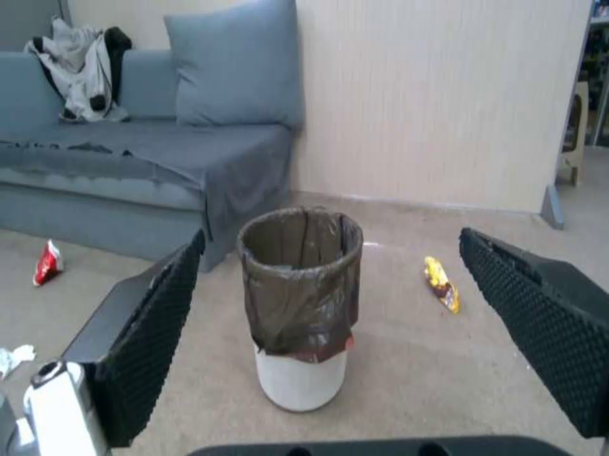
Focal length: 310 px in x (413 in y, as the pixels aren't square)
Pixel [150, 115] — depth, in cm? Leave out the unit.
177
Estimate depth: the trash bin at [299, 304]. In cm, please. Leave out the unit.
53
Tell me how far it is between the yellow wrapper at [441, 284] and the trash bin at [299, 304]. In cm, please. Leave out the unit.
60
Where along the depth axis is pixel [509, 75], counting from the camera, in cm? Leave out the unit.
131
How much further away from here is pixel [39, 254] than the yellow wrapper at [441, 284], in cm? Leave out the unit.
28
